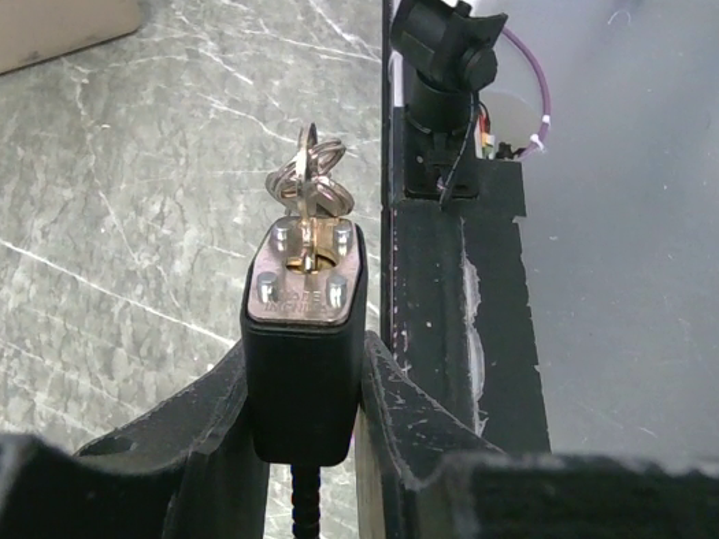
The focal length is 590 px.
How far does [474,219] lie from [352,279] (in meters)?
0.46

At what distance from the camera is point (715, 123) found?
0.63 meters

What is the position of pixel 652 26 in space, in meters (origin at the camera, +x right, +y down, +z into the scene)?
(0.346, -0.287, 0.703)

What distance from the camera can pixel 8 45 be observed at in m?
0.59

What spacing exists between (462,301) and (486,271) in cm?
3.8

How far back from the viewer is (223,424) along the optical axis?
0.09 metres

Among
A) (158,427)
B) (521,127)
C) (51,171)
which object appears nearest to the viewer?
(158,427)

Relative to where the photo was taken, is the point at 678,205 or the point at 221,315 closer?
the point at 221,315

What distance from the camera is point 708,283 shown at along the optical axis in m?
0.53

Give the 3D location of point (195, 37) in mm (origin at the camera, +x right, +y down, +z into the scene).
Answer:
(-187, -263, 664)

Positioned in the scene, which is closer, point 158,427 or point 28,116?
point 158,427

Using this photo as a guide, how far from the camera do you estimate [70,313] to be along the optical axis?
482 mm

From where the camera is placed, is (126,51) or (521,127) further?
(126,51)

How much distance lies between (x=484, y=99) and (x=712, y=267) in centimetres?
27.2

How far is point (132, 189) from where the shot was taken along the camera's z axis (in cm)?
55.1

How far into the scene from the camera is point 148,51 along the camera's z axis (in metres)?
0.65

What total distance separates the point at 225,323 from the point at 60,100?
32.2cm

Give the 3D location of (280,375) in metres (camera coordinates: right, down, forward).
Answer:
(-0.013, 0.017, 0.095)

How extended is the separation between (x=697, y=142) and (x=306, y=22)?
1.456ft

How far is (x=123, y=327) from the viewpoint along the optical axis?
479 mm

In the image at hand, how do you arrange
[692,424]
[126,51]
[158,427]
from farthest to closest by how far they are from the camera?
1. [126,51]
2. [692,424]
3. [158,427]

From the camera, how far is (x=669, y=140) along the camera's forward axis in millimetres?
611
